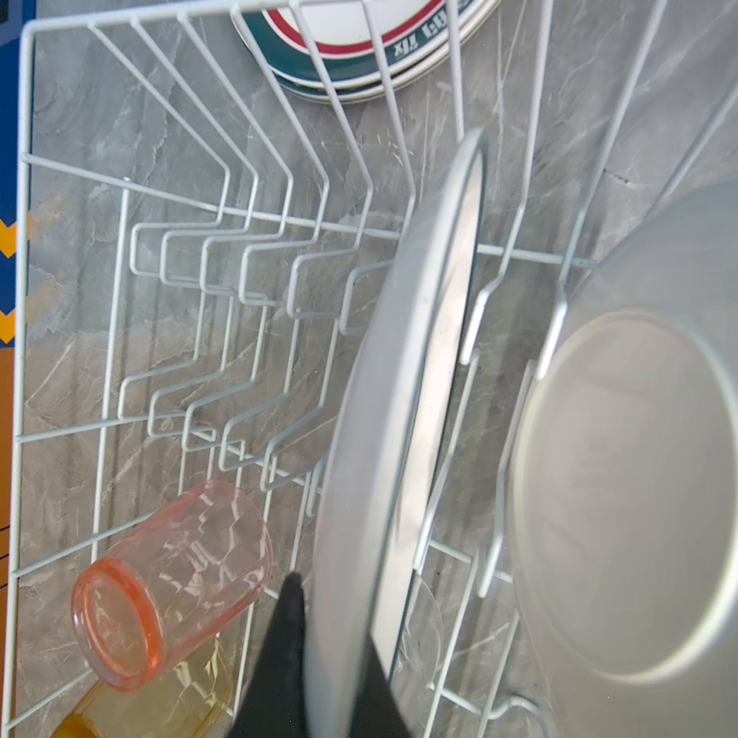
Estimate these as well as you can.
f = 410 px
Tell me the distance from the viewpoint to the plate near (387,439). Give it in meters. roughly 0.061 m
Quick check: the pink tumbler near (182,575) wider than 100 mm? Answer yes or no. no
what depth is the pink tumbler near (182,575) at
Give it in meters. roughly 0.221 m
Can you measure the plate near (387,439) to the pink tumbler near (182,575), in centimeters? roughly 20.3 cm
